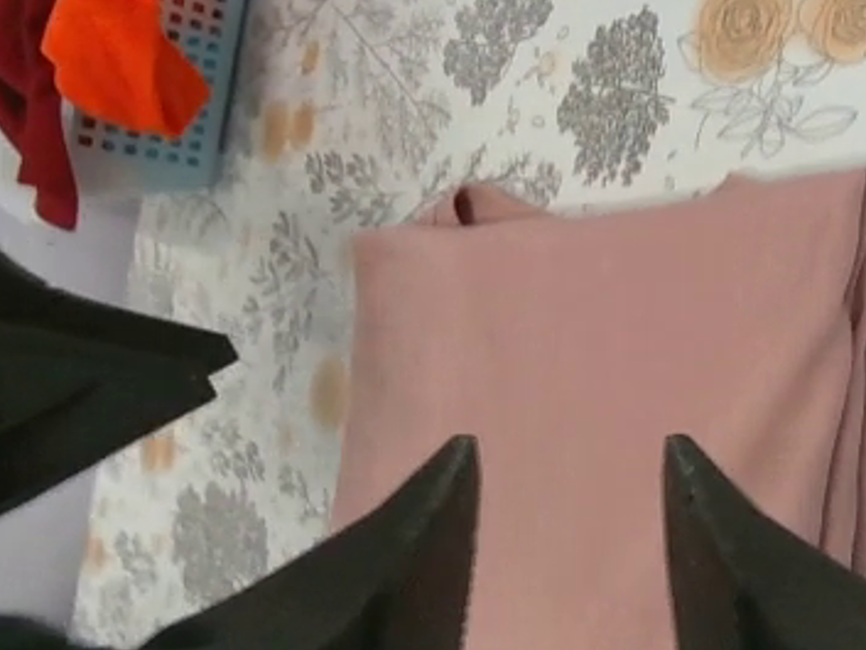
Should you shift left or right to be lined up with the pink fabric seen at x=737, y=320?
Right.

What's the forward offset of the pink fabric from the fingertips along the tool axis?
9.8 cm.

